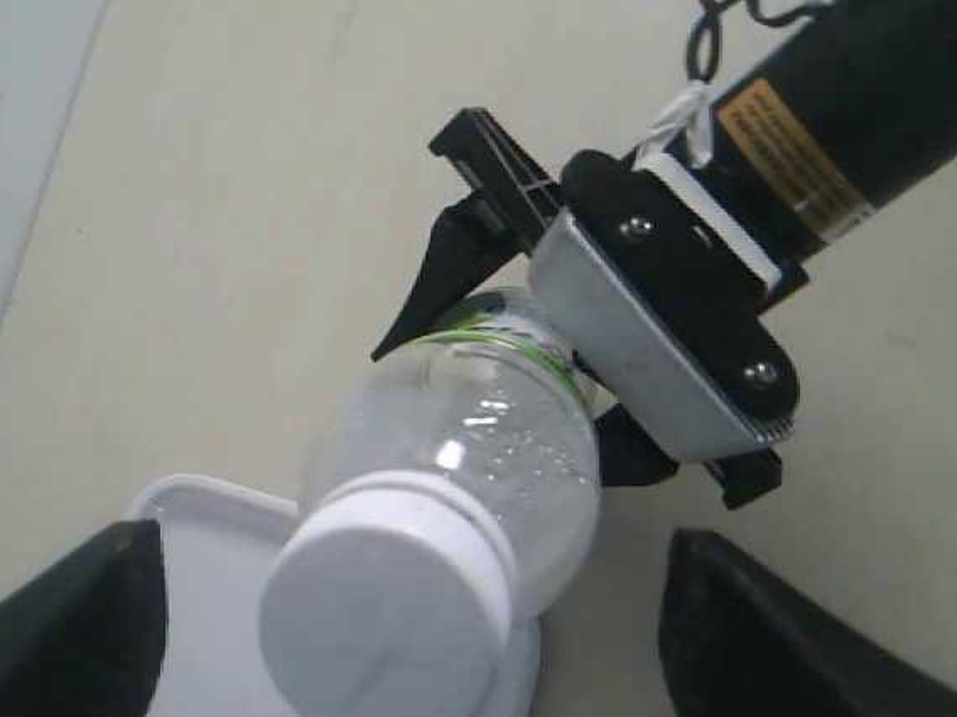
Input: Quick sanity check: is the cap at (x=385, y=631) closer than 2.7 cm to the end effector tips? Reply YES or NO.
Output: YES
